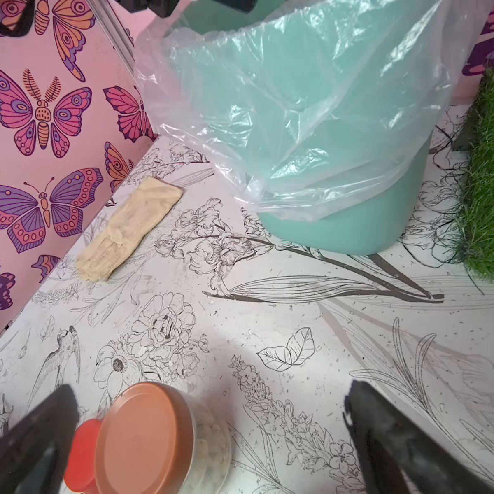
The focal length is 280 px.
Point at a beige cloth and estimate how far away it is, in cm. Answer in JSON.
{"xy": [128, 229], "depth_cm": 56.1}
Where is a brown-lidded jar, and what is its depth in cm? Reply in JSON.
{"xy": [153, 437], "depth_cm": 21.5}
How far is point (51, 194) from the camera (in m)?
0.662
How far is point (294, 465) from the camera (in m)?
0.256
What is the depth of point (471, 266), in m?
0.268
